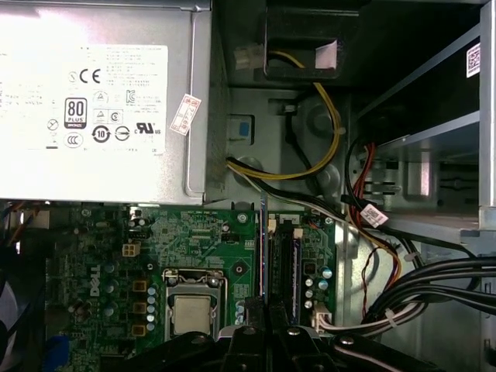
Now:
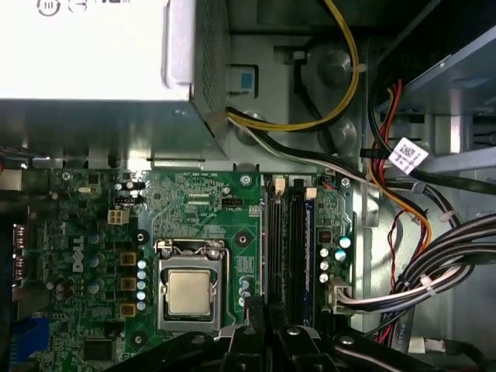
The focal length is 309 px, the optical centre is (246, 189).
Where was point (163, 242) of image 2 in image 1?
[170, 272]
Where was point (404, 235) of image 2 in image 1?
[380, 265]
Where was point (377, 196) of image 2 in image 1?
[356, 231]
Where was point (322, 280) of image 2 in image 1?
[306, 306]
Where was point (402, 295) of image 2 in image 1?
[370, 325]
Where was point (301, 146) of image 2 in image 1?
[291, 188]
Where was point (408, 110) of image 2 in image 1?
[384, 159]
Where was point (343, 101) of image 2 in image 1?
[326, 157]
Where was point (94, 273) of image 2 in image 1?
[109, 297]
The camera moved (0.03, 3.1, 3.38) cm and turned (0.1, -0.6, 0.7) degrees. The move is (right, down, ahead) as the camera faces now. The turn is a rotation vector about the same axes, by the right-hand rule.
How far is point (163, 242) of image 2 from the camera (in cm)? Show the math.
In image 1: (170, 272)
Lens distortion: small
Without the rotation = (170, 272) rotated by (-0.1, 0.6, -0.7) degrees = (174, 273)
Disparity in y = 273 - 242 = 31 px
Pixels from centre = 273 - 189 = 84 px
Depth = (focal length · move down - pixels from centre · move ahead) / disparity = (309 · 3.1 - 84 · 3.38) / 31 = (957.9 - 283.92) / 31 = 673.98 / 31 = 21.7 cm
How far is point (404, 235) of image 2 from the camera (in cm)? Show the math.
In image 1: (380, 265)
Lens distortion: small
Without the rotation = (380, 265) rotated by (-0.1, 0.6, -0.7) degrees = (385, 264)
Disparity in y = 264 - 235 = 29 px
Pixels from centre = 264 - 189 = 75 px
Depth = (focal length · move down - pixels from centre · move ahead) / disparity = (309 · 3.1 - 75 · 3.38) / 29 = (957.9 - 253.5) / 29 = 704.4 / 29 = 24.3 cm
